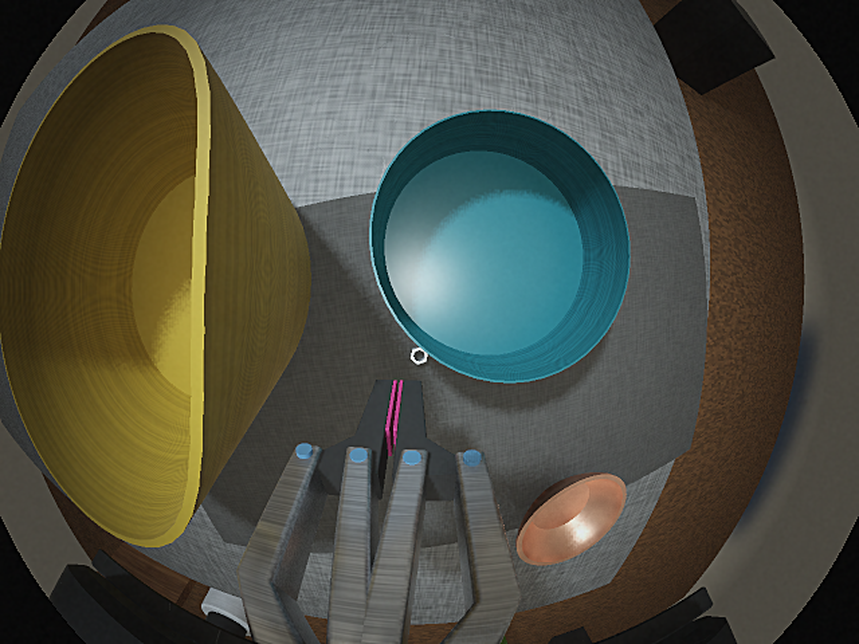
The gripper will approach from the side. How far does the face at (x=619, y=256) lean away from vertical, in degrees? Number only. 2
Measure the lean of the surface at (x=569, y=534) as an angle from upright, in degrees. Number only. 40
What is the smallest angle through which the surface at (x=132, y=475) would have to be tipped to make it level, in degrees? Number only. 82
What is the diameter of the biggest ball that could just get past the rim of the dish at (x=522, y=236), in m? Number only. 0.139
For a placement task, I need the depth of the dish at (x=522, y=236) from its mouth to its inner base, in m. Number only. 0.045
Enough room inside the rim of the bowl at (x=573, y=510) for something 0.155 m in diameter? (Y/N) N
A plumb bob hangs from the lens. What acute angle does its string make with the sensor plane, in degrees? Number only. 82
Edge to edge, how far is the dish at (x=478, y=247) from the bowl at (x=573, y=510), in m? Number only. 0.098
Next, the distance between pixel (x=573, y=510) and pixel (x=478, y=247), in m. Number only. 0.238
